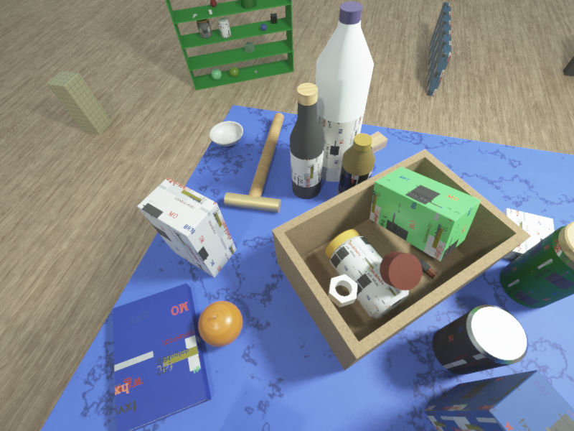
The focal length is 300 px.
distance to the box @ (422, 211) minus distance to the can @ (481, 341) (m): 0.072
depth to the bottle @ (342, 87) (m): 0.452
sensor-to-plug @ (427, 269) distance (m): 0.504
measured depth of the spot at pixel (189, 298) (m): 0.491
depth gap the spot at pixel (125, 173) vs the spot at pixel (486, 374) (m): 1.264
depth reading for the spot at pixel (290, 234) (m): 0.451
